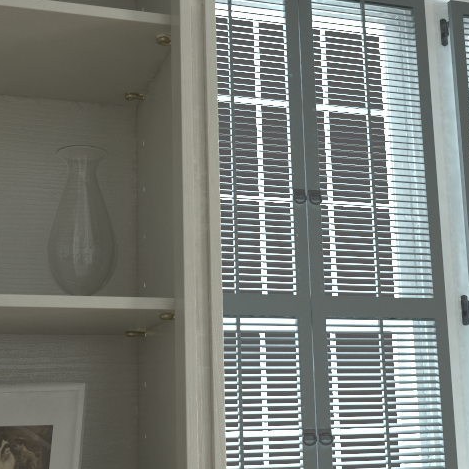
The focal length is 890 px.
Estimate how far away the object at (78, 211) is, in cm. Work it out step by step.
Edge pixels: (82, 145), (82, 294)
Actual span ≈ 22.7 cm
Span in pixels = 294 - 145 = 149 px
Depth = focal length × actual span / span in pixels = 890 × 22.7 / 149 = 135.6 cm
